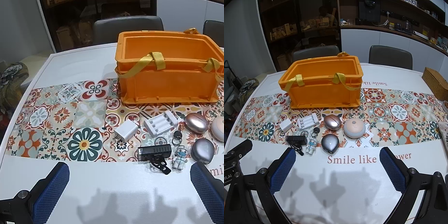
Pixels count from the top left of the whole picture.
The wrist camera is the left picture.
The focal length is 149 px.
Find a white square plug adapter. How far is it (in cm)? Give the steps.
Position in the image: (126, 130)
Edge pixels: (118, 138), (134, 122)
Size in pixels = sqrt((134 - 118)^2 + (138 - 122)^2) = 23 px
True size: about 5.3 cm
Distance from the camera = focal length * true size / size in pixels = 149 * 5.3 / 23 = 34.3 cm
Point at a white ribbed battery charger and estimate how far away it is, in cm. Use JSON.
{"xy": [160, 122], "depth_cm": 36.7}
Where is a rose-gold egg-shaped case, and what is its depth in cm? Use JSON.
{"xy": [196, 122], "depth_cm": 33.5}
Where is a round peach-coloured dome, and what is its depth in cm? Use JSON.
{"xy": [223, 129], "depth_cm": 31.4}
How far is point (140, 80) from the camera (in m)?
0.349
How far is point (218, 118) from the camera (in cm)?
33.8
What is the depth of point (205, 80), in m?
0.338
